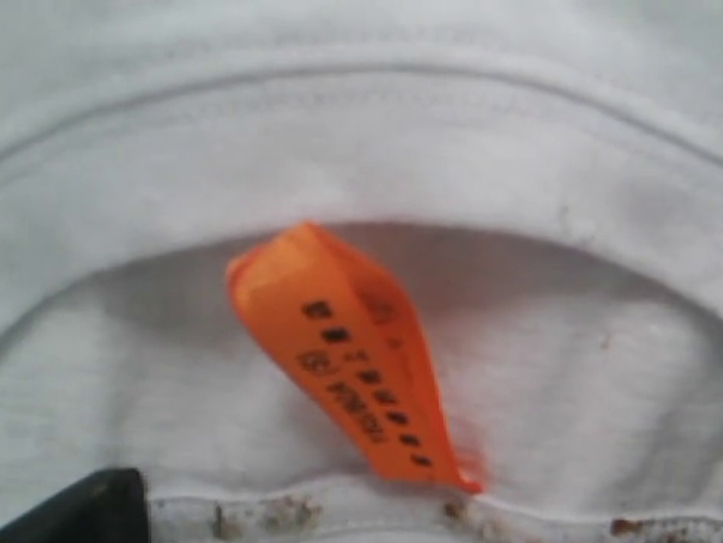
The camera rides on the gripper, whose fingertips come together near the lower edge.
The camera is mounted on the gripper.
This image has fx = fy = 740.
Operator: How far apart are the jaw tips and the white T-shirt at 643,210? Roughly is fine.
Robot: 6 centimeters
